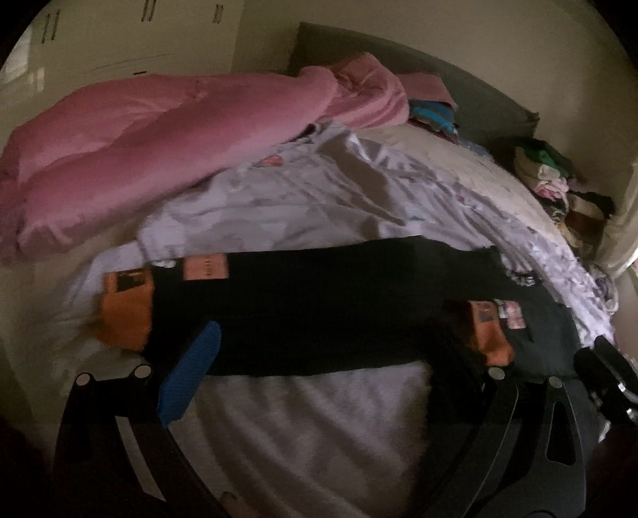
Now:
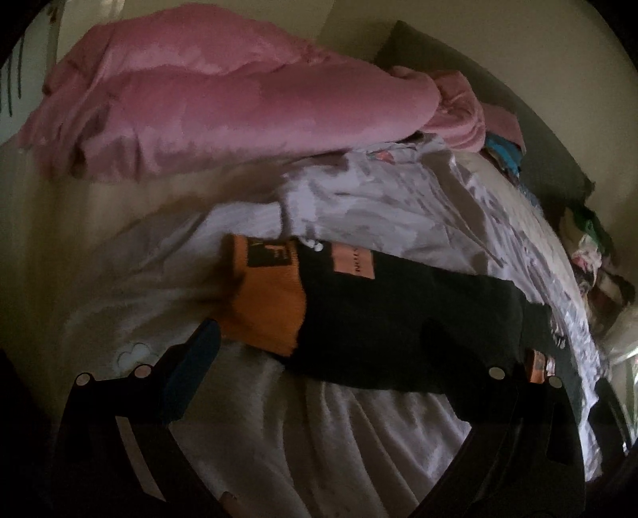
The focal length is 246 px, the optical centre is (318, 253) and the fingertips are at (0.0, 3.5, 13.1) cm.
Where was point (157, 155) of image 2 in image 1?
[64, 231]
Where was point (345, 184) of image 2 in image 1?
[209, 202]
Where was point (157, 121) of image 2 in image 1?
[56, 207]
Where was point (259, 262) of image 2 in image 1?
[124, 288]
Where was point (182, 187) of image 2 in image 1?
[91, 247]
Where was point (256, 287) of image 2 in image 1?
[119, 307]
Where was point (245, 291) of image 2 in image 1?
[112, 311]
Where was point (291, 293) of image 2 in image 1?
[143, 306]
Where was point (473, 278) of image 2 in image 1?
[355, 247]
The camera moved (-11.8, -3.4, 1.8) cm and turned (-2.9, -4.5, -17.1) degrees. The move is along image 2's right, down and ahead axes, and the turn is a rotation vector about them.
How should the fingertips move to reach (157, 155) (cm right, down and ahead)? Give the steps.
Match in image 1: (64, 231)
Lens distortion: too large to triangulate
Depth by eye ≈ 16.0 cm
Right of the camera ≈ -13.4 cm
Down from the camera ≈ -8.1 cm
Offset = (right, down, depth) − fingertips = (-13.4, -8.1, 16.0) − (0.0, 3.5, 13.1) = (-13.4, -11.6, 2.9) cm
Would closing now pinch that exact spot? no
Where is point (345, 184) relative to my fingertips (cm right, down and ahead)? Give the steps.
Match in image 1: (209, 202)
Lens distortion: too large to triangulate
Depth by eye ≈ 26.5 cm
Right of the camera ≈ 3.0 cm
Down from the camera ≈ -7.7 cm
Offset = (right, down, depth) − fingertips = (3.0, -7.7, 26.5) − (0.0, 3.5, 13.1) = (3.0, -11.2, 13.4) cm
Would closing now pinch that exact spot? no
